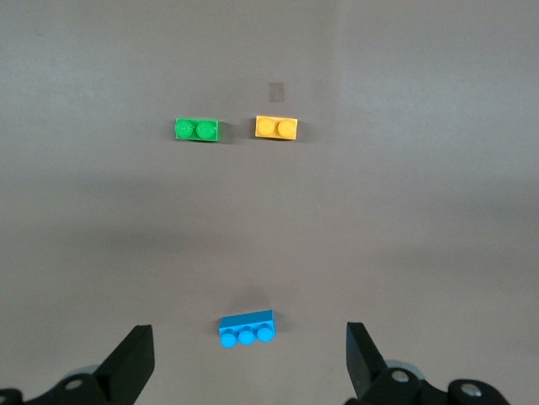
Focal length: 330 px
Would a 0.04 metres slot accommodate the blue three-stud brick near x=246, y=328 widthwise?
no
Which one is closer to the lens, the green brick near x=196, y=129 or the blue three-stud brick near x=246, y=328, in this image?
green brick
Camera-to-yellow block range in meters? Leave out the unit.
0.49
